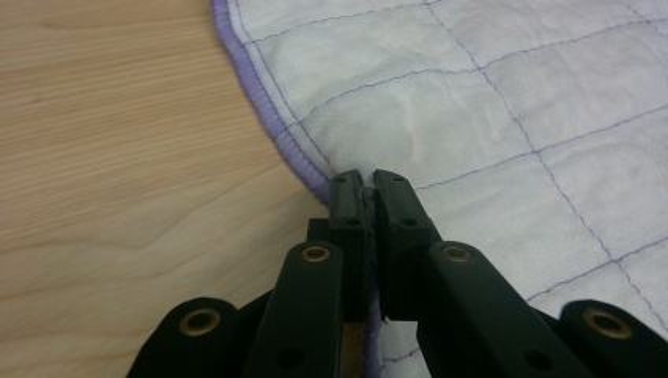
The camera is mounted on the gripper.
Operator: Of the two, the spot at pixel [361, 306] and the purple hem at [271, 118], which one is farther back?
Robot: It would be the purple hem at [271, 118].
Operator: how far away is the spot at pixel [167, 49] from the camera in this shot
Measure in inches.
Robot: 5.6 inches from the camera.
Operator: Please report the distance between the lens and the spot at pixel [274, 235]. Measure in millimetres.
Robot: Depth: 110 millimetres.
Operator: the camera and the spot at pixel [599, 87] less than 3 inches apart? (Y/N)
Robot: N
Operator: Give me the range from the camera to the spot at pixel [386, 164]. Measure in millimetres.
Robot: About 110 millimetres.
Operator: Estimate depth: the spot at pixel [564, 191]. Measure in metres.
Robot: Looks like 0.112 metres.
